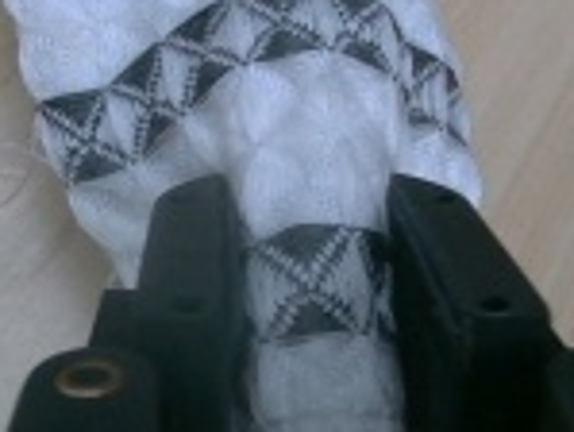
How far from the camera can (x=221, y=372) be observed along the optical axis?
0.244 ft

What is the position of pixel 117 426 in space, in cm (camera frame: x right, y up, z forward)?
(-1.3, -1.6, 6.4)

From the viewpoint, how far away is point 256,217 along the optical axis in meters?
0.09

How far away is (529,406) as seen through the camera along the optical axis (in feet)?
0.25

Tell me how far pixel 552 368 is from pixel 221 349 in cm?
2.8

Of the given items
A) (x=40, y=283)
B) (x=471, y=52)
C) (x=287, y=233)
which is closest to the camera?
(x=287, y=233)

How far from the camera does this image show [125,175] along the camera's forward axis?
0.10 metres

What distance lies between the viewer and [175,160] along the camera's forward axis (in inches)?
3.90

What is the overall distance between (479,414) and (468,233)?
0.02m

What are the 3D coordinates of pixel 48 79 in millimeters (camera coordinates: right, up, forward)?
(-31, 18, 107)

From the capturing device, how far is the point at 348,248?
0.09 metres

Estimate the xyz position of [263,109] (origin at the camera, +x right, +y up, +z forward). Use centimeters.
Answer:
(-0.3, 1.2, 9.4)

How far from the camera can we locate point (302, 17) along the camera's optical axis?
98 mm

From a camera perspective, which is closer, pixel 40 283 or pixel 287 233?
pixel 287 233

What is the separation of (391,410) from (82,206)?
0.04 meters

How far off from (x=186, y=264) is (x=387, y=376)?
0.02 m

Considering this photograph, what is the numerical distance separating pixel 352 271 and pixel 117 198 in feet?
0.10

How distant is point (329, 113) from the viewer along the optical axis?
9.4cm

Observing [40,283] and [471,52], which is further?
[471,52]

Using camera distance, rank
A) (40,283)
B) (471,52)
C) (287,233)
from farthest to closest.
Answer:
(471,52) > (40,283) > (287,233)

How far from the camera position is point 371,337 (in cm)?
8.7

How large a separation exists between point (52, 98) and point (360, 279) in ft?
0.15
